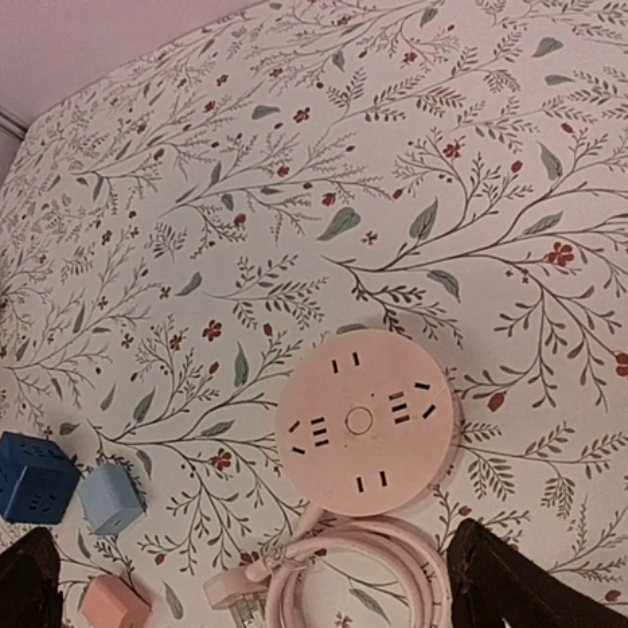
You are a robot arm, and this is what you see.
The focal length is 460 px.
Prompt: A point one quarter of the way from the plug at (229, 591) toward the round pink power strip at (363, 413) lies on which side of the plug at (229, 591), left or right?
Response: right

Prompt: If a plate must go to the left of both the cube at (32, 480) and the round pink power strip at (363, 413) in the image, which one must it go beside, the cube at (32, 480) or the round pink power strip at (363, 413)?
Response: the cube

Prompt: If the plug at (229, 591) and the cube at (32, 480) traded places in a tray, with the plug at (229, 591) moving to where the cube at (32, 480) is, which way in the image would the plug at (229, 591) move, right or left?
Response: left

